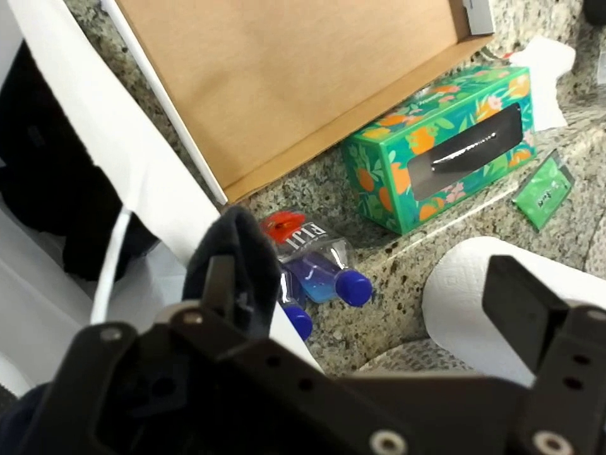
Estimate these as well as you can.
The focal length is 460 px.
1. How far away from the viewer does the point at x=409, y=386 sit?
3.8 in
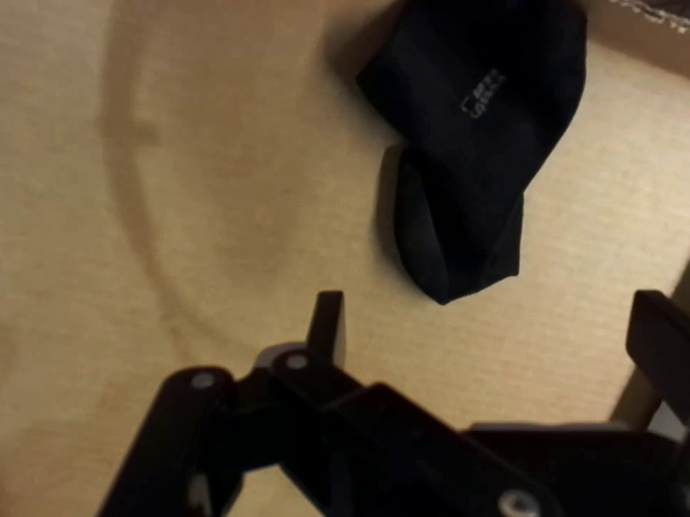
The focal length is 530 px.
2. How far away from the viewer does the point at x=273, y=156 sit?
8.7 in
